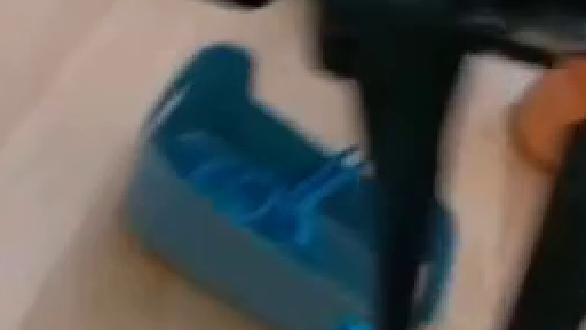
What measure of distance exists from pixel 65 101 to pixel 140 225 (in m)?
0.084

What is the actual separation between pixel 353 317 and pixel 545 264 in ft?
0.578

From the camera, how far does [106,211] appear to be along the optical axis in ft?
1.129

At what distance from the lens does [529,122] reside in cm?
57.3

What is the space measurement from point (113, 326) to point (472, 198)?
28.3 centimetres

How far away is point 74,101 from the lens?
37.4 cm

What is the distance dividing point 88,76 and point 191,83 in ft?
0.214

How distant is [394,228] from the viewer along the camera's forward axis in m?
0.142

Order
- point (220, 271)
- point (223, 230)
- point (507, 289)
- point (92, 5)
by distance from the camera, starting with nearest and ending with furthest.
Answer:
1. point (223, 230)
2. point (220, 271)
3. point (92, 5)
4. point (507, 289)

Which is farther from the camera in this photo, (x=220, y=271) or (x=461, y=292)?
(x=461, y=292)

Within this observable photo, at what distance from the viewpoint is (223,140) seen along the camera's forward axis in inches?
15.58

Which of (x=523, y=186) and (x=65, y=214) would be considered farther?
(x=523, y=186)

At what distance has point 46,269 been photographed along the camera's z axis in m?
0.310

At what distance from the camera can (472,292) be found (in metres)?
0.447

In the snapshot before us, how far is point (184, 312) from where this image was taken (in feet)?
1.089

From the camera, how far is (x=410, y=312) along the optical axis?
144mm

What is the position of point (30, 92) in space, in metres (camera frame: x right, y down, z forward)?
(-0.126, -0.034, 0.364)

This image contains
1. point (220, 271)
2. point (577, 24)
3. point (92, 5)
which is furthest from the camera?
point (92, 5)

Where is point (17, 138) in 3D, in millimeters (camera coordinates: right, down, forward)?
(-126, -11, 343)

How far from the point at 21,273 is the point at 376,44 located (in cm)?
22.3

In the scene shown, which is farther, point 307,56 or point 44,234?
point 307,56

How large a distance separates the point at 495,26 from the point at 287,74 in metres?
0.335

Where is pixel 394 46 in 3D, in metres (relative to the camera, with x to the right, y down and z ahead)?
(0.017, -0.020, 0.132)
